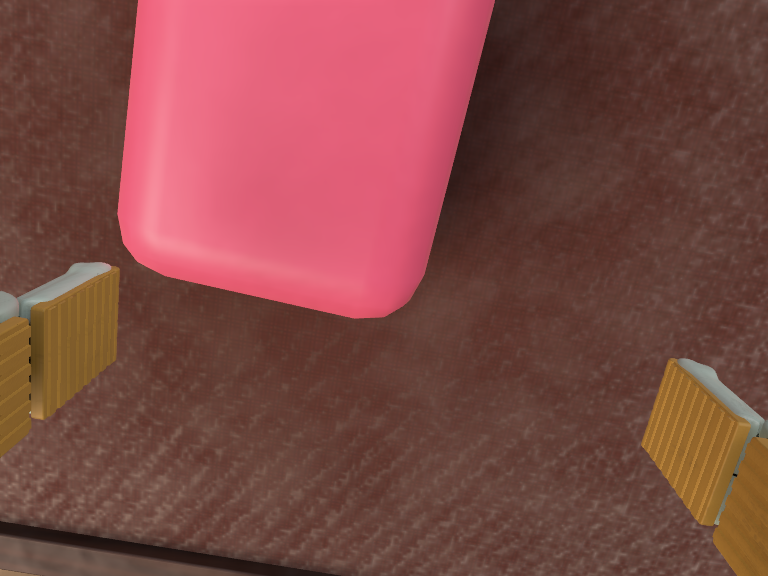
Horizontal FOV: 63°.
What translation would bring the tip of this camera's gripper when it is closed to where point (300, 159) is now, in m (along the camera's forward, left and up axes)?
(0.025, 0.032, 0.070)

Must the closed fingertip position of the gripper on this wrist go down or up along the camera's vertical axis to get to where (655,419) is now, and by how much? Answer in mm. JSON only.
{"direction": "down", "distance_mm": 20}

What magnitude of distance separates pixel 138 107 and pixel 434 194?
0.115 metres

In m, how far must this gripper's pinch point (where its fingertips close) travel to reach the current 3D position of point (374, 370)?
0.183

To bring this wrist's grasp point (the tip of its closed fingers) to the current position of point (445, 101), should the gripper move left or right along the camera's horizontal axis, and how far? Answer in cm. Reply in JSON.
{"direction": "right", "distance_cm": 2.1}

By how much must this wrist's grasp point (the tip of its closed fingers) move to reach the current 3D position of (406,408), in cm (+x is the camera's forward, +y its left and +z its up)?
(18.8, -1.3, -5.3)

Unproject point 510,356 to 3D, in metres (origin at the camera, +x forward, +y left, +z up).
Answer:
(0.379, -0.077, -0.042)

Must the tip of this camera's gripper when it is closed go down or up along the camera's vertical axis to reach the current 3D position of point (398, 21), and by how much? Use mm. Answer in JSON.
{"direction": "up", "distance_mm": 114}

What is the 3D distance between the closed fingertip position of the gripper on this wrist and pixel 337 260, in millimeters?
53

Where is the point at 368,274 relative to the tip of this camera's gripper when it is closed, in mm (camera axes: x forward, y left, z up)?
(38, 8, 28)

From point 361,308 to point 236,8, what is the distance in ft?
0.387

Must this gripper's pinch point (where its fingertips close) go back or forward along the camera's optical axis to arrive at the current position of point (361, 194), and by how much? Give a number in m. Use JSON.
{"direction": "forward", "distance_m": 0.028}

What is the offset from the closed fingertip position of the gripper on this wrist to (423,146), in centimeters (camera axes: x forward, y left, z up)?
(2.5, -1.3, 7.4)

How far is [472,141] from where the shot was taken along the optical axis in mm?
342

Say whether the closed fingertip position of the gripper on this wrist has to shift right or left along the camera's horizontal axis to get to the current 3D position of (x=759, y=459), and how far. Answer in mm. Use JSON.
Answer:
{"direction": "right", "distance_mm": 88}

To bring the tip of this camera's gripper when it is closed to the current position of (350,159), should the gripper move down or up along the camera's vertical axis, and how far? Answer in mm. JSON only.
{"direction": "up", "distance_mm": 70}

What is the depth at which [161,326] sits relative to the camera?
0.381 m

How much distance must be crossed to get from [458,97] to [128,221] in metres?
0.135

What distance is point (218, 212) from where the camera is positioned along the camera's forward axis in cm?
23.6

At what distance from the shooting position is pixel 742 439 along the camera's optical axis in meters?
0.162
